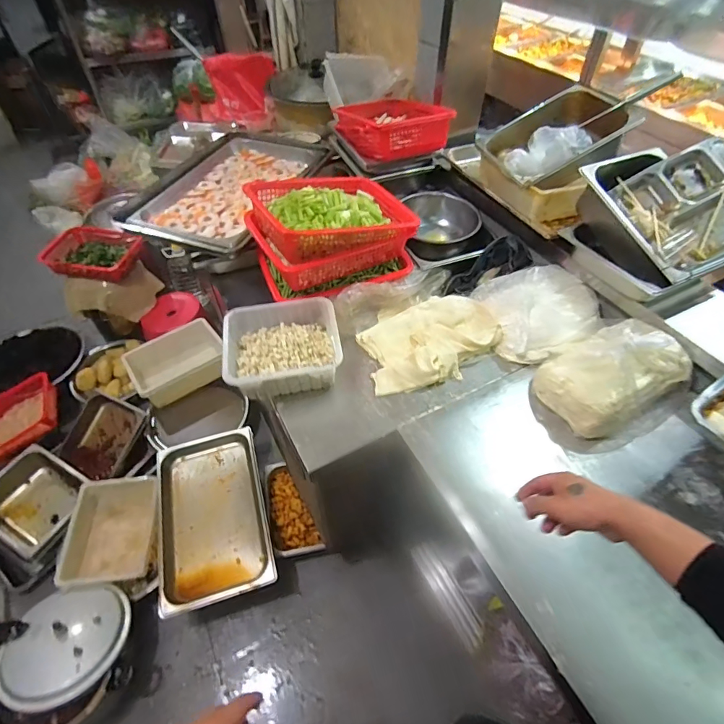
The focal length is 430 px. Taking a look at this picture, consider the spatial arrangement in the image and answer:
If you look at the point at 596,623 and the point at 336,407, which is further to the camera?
the point at 336,407

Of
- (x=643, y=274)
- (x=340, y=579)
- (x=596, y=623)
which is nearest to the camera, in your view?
(x=596, y=623)

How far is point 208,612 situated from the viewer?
4.536 ft

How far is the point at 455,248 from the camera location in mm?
1211

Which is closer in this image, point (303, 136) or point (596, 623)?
point (596, 623)

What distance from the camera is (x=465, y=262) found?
1119mm

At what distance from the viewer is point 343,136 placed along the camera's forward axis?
1364 mm

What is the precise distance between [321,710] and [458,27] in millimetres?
1955

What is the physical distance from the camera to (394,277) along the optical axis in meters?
1.068

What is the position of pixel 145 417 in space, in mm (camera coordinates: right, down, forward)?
(-848, 217, 1672)

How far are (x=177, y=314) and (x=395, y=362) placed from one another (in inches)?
52.59

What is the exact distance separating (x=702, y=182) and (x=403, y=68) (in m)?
0.965

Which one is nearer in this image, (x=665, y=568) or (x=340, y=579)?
(x=665, y=568)

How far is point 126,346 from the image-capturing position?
1951 mm

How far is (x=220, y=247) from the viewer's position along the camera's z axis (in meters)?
1.030

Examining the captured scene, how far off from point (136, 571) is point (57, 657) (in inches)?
11.03

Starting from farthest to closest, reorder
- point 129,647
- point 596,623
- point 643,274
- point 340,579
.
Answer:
1. point 340,579
2. point 129,647
3. point 643,274
4. point 596,623

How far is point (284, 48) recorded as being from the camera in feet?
5.839

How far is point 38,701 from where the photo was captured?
1043mm

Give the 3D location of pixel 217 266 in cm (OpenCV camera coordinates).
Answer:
(-39.8, -26.3, 117.9)

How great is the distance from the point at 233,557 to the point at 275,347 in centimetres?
81.4

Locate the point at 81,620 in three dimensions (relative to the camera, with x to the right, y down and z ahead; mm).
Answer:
(-773, 711, 1175)

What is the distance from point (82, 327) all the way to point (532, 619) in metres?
2.172
